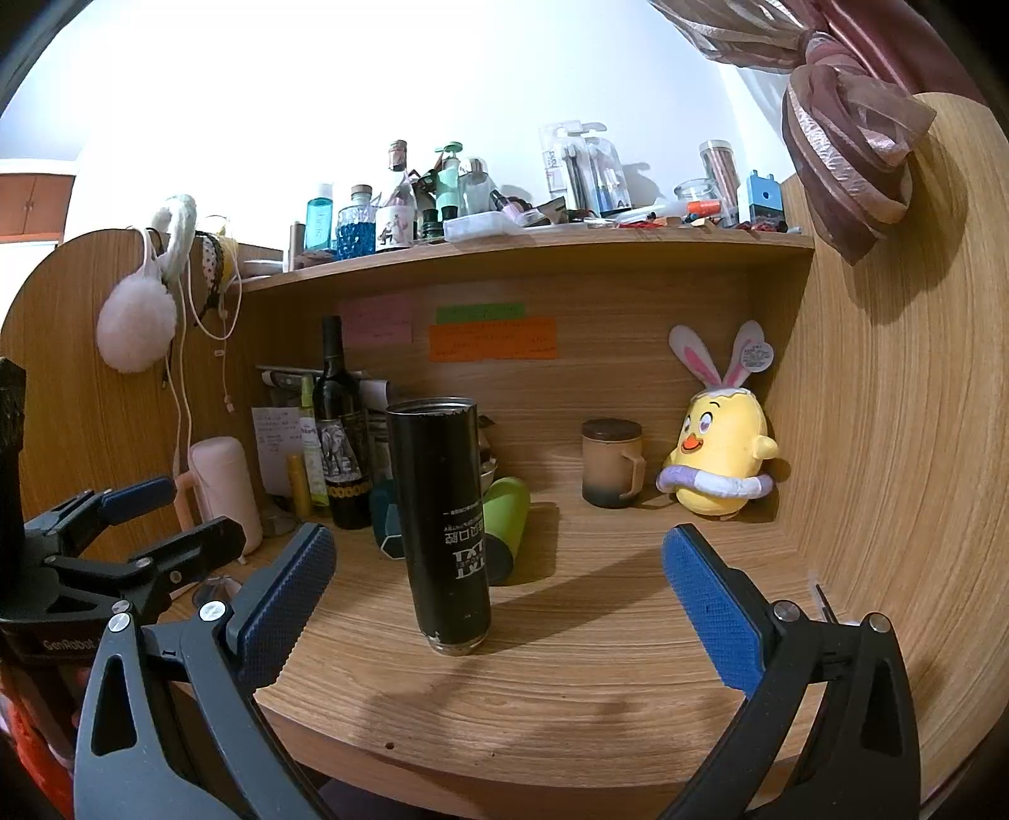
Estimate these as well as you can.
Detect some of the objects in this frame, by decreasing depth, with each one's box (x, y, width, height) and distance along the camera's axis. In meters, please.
orange sticky note: [429, 317, 128, 45]; 0.604 m
brown mug: [582, 418, 64, 90]; 0.522 m
blue glass bottle: [305, 184, 28, 67]; 0.510 m
dark wine bottle: [313, 316, 58, 213]; 0.482 m
green cup: [483, 477, 47, 108]; 0.456 m
yellow plush toy: [656, 321, 122, 197]; 0.433 m
blue glass bottle: [334, 184, 42, 76]; 0.432 m
small blue box: [737, 170, 48, 53]; 0.341 m
black tumbler: [387, 397, 104, 258]; 0.244 m

